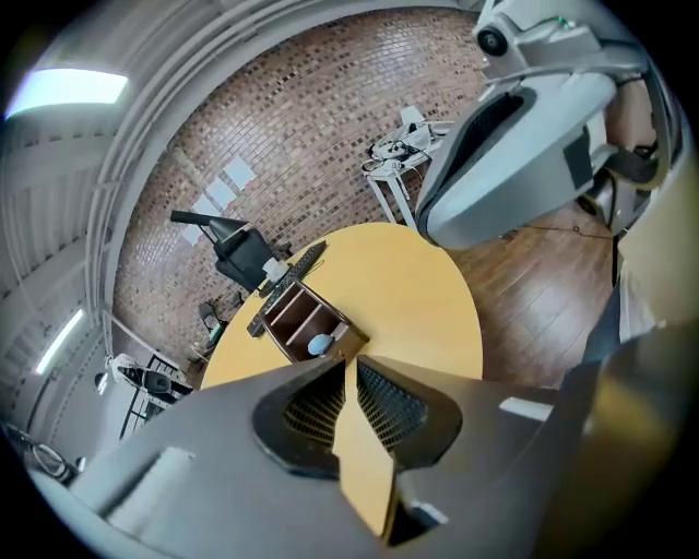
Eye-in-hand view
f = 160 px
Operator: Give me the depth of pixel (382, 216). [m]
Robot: 1.85 metres
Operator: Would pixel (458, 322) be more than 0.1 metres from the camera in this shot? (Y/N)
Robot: Y
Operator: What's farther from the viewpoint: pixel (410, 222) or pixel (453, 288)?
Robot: pixel (410, 222)
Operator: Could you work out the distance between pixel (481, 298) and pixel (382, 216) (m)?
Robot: 1.35 metres
